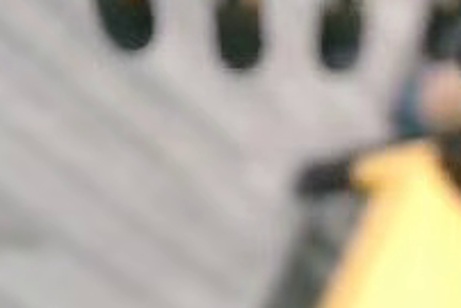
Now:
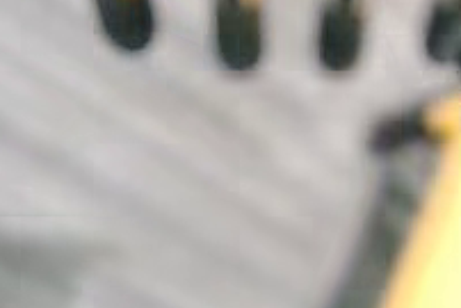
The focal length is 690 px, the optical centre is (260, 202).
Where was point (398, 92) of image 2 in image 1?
[328, 139]
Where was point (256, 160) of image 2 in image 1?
[183, 193]
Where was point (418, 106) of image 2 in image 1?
[346, 157]
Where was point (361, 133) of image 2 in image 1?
[289, 177]
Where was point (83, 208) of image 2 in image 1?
out of view
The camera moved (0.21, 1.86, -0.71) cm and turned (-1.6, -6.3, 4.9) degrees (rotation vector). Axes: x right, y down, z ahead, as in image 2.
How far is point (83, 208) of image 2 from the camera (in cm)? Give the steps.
In image 1: out of view, so can't triangulate
Depth ≈ 61.8 cm
